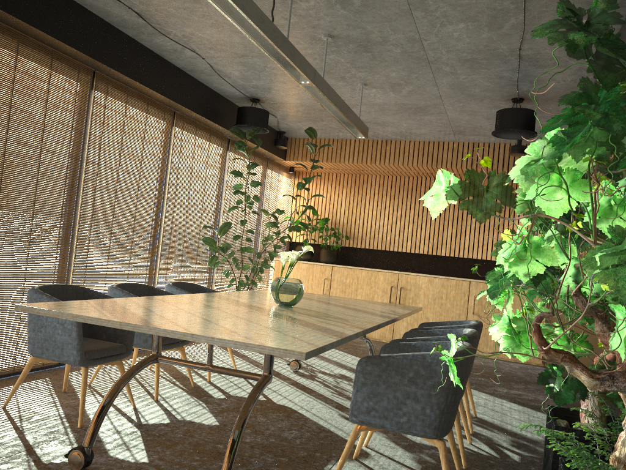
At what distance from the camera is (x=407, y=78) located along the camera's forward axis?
20.1 ft

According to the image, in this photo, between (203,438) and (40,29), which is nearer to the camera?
(203,438)

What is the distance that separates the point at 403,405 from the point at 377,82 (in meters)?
4.30

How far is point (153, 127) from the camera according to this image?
660 cm

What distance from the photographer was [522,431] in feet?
16.1

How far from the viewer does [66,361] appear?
3961mm

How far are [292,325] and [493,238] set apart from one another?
23.9 feet

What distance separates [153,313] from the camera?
3.36m

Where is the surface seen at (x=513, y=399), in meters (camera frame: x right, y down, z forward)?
(2.27, 1.87, 6.14)

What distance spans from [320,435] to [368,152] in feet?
19.8

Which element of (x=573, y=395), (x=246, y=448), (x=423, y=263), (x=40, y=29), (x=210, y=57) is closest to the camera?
(x=573, y=395)

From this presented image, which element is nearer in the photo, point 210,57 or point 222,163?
point 210,57

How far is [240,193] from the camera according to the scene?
318 inches

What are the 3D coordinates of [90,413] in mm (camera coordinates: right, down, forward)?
(-1722, 1377, 4189)

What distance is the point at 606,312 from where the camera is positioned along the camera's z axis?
60.9 inches

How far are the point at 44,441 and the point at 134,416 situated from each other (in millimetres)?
777

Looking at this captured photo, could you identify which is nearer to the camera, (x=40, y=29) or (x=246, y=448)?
(x=246, y=448)

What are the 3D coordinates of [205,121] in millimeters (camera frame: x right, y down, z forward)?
(-1469, -1553, 7425)

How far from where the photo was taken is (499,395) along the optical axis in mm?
6280

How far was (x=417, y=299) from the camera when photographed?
31.0ft

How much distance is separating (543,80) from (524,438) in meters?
3.63

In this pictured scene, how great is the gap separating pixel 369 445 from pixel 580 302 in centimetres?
299

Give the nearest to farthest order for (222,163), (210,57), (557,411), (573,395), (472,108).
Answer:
(573,395) → (557,411) → (210,57) → (472,108) → (222,163)
